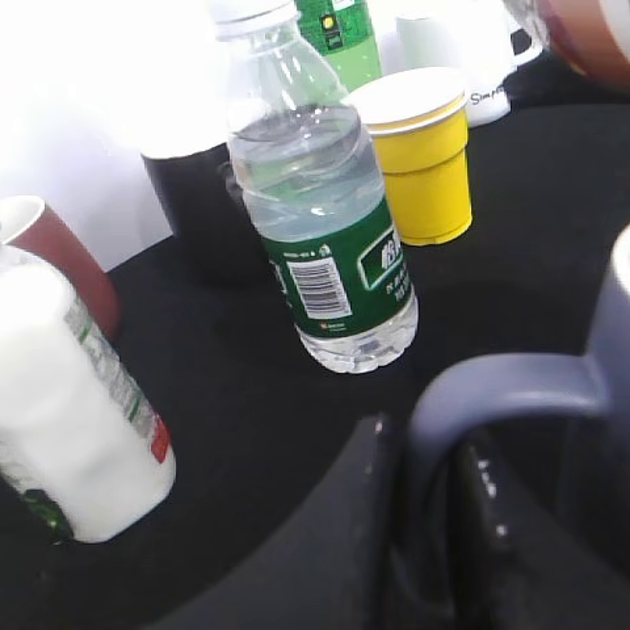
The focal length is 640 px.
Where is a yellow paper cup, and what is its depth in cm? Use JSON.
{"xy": [418, 156], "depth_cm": 34.5}
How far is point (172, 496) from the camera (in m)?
0.266
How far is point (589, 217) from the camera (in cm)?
36.4
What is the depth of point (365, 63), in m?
0.435
